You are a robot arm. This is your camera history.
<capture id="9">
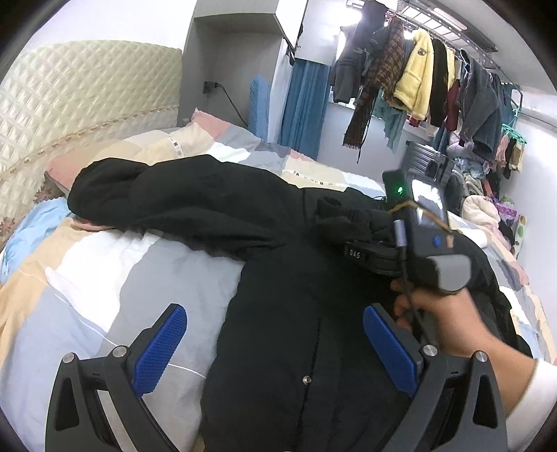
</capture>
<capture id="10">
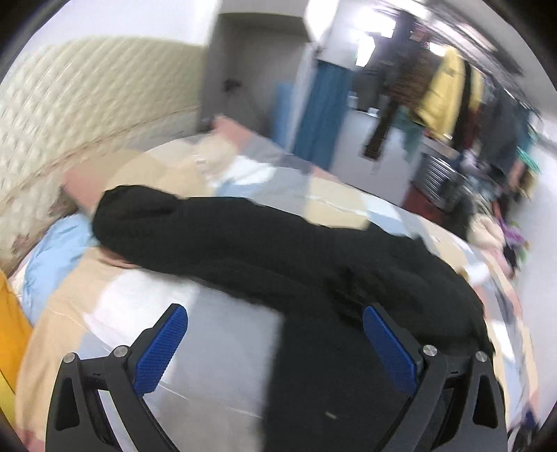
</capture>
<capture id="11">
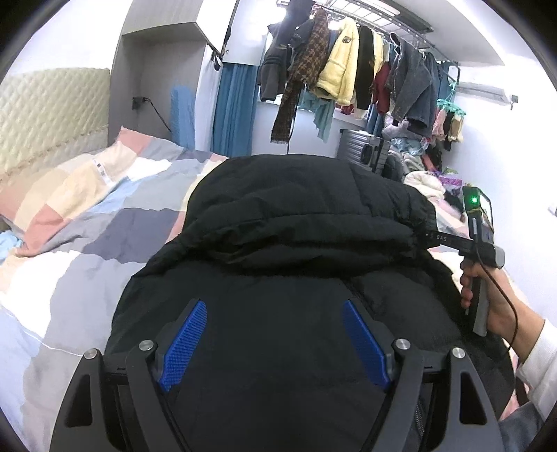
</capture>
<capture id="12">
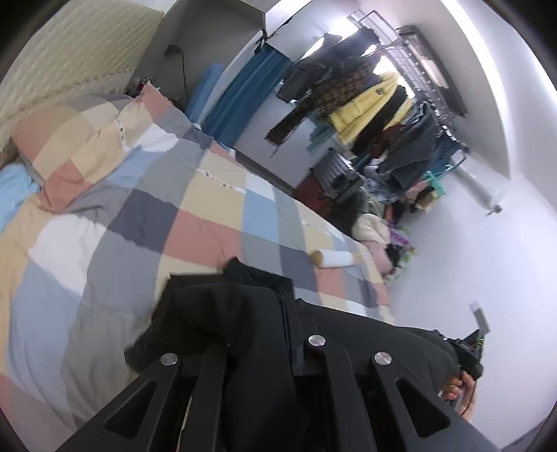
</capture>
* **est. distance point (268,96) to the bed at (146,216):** 220.2 cm
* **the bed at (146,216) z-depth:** 51.3 cm
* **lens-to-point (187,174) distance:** 73.0 cm
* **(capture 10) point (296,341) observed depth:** 29.3 cm
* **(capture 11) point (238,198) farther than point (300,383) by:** 12.5 cm
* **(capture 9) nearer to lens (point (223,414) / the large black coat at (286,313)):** Point (223,414)
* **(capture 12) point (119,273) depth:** 37.0 cm
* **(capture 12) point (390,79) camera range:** 103.5 cm
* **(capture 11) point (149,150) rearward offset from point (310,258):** 47.5 cm
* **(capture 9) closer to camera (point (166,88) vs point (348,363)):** Point (348,363)
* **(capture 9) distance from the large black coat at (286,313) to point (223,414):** 12.7 cm
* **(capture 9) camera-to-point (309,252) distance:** 31.4 cm
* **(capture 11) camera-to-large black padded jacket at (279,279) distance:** 27.8 cm
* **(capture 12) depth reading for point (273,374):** 7.2 cm
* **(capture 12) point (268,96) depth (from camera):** 201.9 cm
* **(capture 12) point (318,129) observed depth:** 193.5 cm
